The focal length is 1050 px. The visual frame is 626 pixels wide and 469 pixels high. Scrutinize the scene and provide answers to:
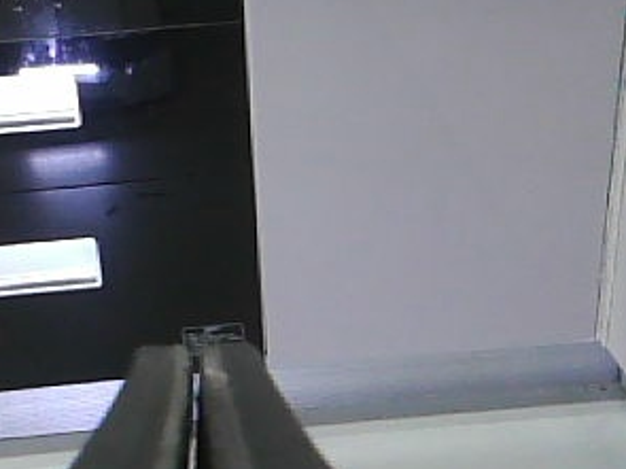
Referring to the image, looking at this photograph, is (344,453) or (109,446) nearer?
(109,446)

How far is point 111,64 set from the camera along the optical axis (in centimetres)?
125.7

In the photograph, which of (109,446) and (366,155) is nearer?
(109,446)

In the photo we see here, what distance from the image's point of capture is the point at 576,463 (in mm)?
1494

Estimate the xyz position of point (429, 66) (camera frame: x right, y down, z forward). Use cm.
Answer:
(14.2, -20.6, 131.9)

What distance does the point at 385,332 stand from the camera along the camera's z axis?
148.9cm

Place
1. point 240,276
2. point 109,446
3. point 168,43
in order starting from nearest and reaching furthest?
point 109,446 → point 168,43 → point 240,276

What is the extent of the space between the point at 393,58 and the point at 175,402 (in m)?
1.229

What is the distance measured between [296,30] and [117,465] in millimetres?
1207

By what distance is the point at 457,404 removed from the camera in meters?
1.615

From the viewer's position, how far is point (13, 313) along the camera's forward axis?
141.2cm

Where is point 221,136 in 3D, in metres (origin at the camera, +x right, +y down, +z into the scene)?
(-0.113, -0.121, 1.324)

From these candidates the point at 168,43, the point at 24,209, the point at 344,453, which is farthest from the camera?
the point at 344,453

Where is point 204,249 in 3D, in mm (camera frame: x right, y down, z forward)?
(-142, 20, 1397)

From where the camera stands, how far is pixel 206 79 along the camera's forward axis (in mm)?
1285

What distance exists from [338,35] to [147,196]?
1.043 feet

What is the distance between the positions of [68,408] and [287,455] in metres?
1.470

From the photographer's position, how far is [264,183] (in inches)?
53.67

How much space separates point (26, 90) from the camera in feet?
4.113

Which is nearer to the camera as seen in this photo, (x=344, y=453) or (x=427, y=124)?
(x=427, y=124)

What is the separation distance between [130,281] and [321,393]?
0.339m

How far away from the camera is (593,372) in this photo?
160.2 cm

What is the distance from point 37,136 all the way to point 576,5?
67.3 centimetres
